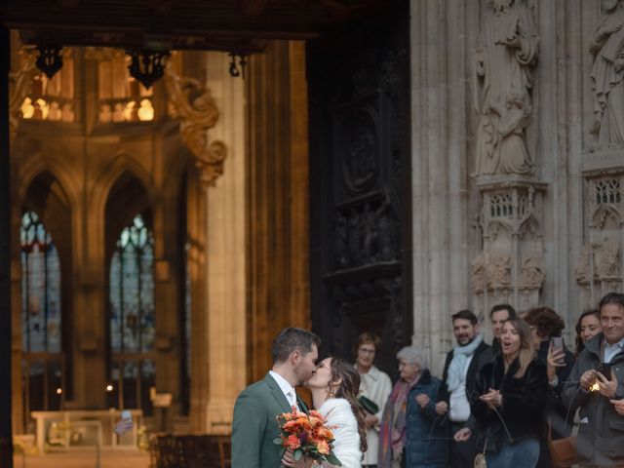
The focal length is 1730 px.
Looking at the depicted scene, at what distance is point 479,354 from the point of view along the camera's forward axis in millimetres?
12258

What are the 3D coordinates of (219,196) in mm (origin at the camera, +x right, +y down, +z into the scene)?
(-1479, -603, 27844)

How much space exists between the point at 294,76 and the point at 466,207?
29.2 ft

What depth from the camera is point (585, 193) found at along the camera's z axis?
12.9 metres

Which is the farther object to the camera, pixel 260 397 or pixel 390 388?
pixel 390 388

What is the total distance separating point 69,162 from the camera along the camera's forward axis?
38.9 m

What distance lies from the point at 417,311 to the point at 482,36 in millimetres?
2264

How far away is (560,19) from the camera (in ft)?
43.2

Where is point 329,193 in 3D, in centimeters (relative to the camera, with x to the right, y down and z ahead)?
(16, -37, 1603)

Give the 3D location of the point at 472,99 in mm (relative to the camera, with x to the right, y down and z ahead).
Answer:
(1271, -1063, 13750)

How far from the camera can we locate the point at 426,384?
1299 centimetres

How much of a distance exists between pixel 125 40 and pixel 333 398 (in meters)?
8.32

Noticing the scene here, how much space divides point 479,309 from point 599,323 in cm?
246

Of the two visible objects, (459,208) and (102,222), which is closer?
(459,208)

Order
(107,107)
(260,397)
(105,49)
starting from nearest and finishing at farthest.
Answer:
(260,397) → (105,49) → (107,107)

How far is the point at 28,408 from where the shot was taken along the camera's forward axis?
3988cm

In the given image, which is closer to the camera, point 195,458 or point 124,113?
point 195,458

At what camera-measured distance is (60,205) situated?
40219 millimetres

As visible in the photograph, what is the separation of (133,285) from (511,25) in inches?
1179

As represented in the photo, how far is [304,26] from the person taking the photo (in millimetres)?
16109

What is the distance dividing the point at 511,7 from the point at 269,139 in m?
9.86

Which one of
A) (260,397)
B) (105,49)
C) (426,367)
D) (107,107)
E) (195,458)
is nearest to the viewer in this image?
(260,397)

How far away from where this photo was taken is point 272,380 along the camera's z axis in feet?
26.0
